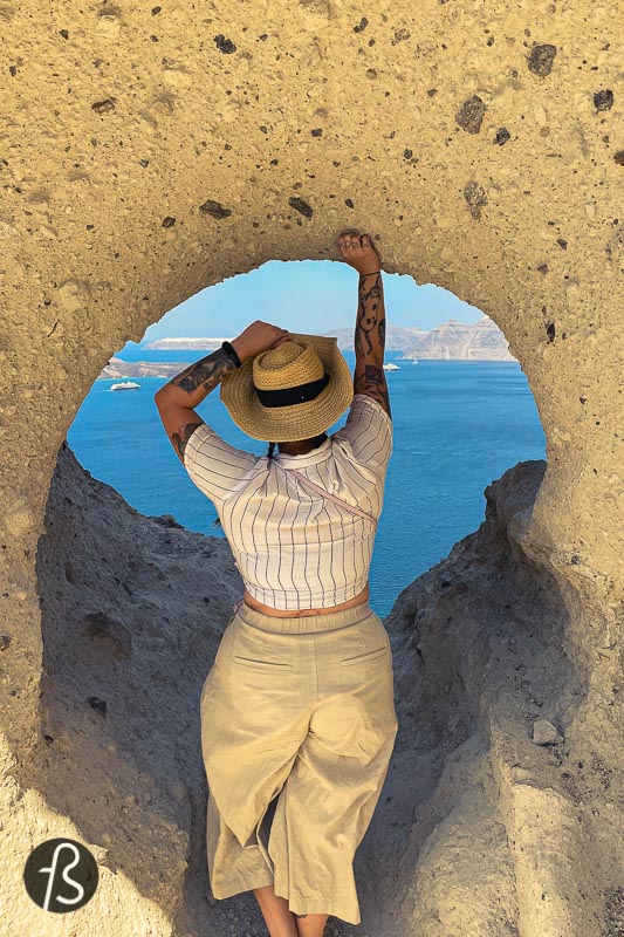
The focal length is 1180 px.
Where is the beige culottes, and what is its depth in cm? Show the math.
Location: (296, 752)
Opposite edges: (289, 907), (310, 616)
Apparent size = √((310 − 289)² + (907 − 616)²) = 292 px
Actual size ≈ 76.5 cm
Distance = focal length × actual size / apparent size = 1180 × 76.5 / 292 = 309.1 cm
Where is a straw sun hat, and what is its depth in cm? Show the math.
Location: (289, 389)
Opposite edges: (228, 411), (349, 368)
Apparent size = √((349 − 228)² + (411 − 368)²) = 128 px
Actual size ≈ 32.3 cm
Distance = focal length × actual size / apparent size = 1180 × 32.3 / 128 = 297.8 cm
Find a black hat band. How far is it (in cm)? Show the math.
Location: (293, 392)
Opposite edges: (259, 399), (328, 383)
Apparent size = √((328 − 259)² + (399 − 383)²) = 71 px
Actual size ≈ 17.8 cm
Distance = focal length × actual size / apparent size = 1180 × 17.8 / 71 = 295.8 cm
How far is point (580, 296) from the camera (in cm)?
304.6
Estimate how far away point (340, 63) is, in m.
2.958
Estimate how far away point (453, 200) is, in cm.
311.8
